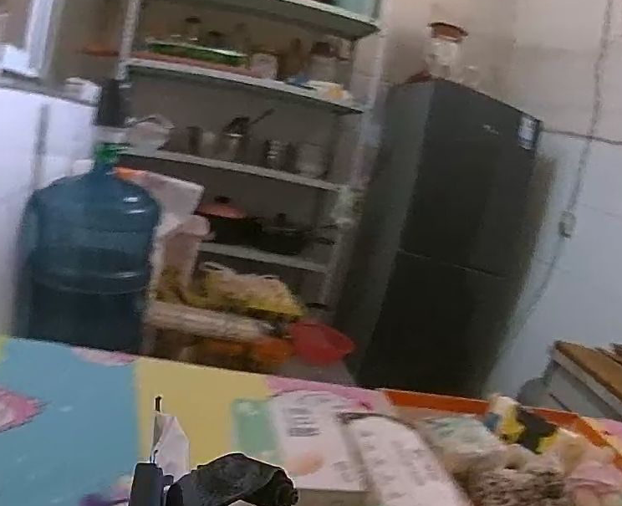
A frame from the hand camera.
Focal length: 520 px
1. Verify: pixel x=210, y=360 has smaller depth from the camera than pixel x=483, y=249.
yes
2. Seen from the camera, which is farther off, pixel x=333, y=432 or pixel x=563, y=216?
Farther: pixel x=563, y=216
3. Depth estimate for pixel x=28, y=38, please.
The camera is 40.5 in from pixel x=28, y=38.
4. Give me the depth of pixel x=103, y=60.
Its depth is about 72.6 in.
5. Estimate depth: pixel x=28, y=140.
Its depth is about 32.7 in.
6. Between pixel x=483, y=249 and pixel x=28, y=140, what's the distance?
Somewhere around 72.7 in.
